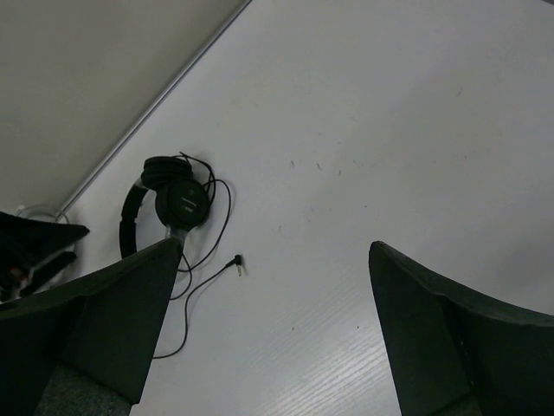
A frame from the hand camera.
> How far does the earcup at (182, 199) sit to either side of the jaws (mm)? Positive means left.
125
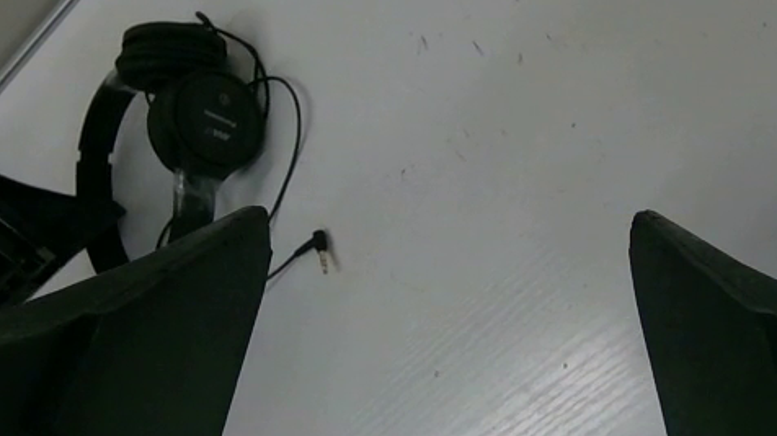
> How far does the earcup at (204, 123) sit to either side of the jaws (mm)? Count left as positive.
159
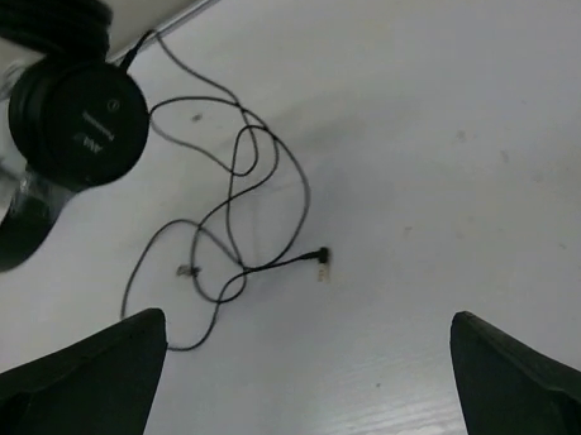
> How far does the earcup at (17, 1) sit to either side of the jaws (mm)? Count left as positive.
146
